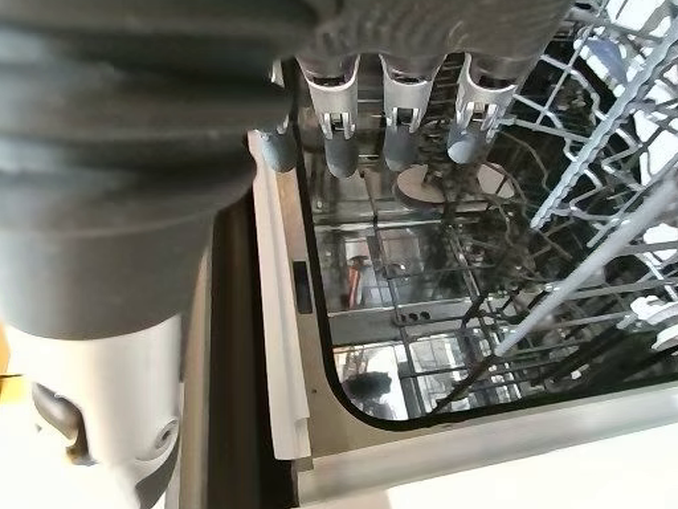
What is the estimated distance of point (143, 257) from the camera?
0.195 ft

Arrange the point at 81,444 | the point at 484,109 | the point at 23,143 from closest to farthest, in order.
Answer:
the point at 23,143 < the point at 81,444 < the point at 484,109

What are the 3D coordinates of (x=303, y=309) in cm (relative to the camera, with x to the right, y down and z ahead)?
(-1.9, 3.0, 22.7)

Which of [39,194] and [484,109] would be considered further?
[484,109]

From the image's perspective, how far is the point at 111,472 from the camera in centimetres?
7.4

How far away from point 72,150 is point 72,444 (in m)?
0.05

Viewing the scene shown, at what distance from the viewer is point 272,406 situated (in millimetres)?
162

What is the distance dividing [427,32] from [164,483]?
0.337ft

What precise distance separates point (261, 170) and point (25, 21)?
216 mm

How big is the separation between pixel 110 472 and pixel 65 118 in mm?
60

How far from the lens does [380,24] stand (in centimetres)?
7.6

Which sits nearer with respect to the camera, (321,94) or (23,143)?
(23,143)

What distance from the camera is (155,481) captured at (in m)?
0.08

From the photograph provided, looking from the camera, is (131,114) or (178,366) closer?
(131,114)

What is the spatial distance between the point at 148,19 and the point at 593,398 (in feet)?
0.76

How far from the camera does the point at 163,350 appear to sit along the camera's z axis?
0.07 m

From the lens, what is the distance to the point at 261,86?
63 mm

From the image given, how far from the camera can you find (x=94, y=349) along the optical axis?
0.207 feet

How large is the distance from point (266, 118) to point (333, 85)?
0.268ft

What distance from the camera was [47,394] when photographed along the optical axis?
6.6 centimetres

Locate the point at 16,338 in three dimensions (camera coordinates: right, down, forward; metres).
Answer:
(-0.048, 0.013, 0.063)

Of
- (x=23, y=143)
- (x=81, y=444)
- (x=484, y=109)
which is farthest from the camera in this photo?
(x=484, y=109)

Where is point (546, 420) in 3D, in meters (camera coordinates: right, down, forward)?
(0.098, 0.079, 0.192)
